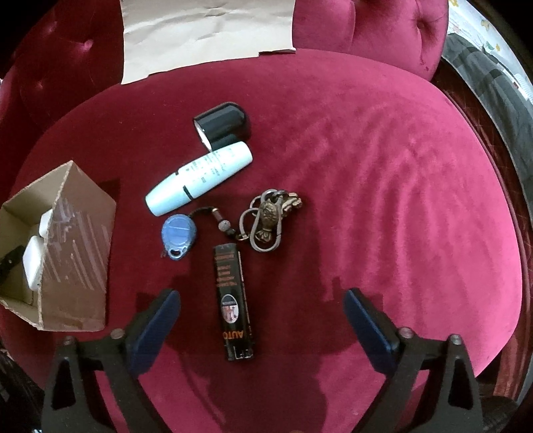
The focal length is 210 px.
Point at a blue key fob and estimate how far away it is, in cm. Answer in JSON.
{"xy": [178, 235], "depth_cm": 14.2}
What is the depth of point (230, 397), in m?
0.109
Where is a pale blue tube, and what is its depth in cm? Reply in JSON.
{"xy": [200, 178], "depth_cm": 14.0}
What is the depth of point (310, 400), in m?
0.107
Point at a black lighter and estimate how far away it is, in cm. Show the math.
Pixel: (235, 303)
Opposite edges: (218, 303), (246, 299)
Apparent size = √((246 - 218)² + (303 - 299)²) = 28 px
Real size ≈ 1.8 cm
Depth = focal length · real size / apparent size = 210 · 1.8 / 28 = 13.5 cm
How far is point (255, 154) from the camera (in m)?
0.169
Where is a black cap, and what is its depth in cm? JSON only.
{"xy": [223, 125], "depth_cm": 14.1}
